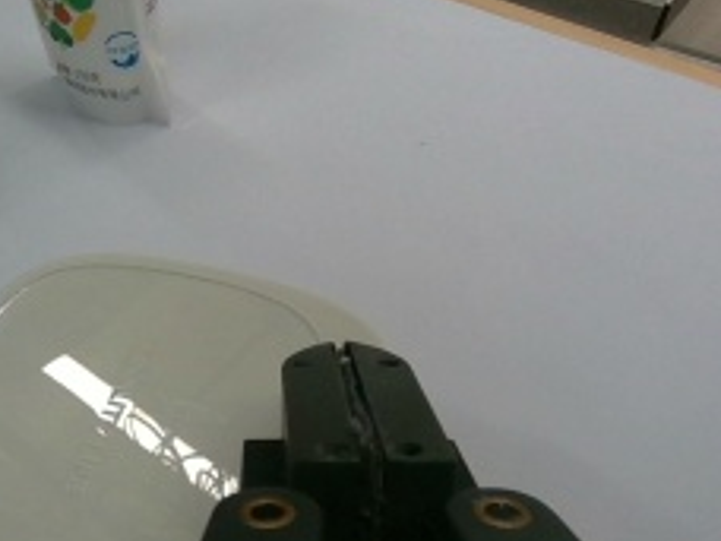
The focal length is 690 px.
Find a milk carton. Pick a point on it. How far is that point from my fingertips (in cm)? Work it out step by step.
Where the fingertips would meet: pixel (334, 400), depth ≈ 11.2 cm
Milk carton: pixel (93, 42), depth ≈ 33.2 cm
Ahead = object depth - fingertip depth = 33.2 - 11.2 = 22.0 cm
Right of the fingertips ≈ -9.9 cm
Down from the fingertips ≈ -16.0 cm
Total distance = √(ahead² + right² + down²) = √(22.0² + (-9.9)² + (-16.0)²) = 28.9 cm
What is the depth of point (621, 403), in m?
0.25
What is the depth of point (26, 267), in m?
0.31
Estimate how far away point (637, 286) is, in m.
0.28
